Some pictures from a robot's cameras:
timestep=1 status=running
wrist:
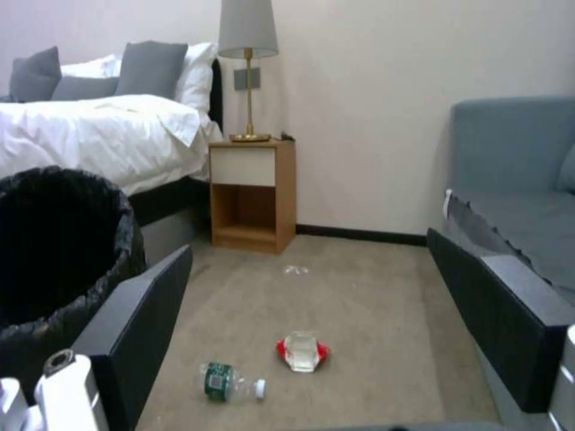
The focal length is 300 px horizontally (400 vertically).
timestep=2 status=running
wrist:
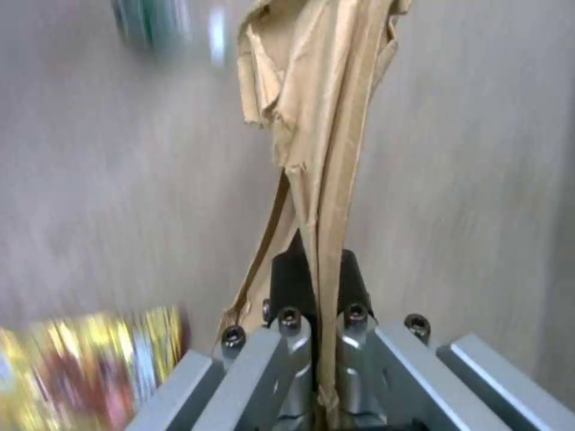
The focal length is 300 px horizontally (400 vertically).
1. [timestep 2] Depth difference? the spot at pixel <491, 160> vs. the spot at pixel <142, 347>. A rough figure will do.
7 centimeters
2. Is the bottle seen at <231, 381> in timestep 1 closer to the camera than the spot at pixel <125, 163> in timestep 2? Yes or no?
no
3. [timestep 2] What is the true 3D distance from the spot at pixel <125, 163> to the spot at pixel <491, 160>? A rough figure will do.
44 centimeters
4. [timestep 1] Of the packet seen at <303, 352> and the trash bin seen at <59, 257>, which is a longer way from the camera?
the packet
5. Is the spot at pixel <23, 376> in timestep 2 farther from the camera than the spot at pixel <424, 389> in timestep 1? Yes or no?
no
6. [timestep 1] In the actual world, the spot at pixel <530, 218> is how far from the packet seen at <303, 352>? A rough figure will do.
68 centimeters
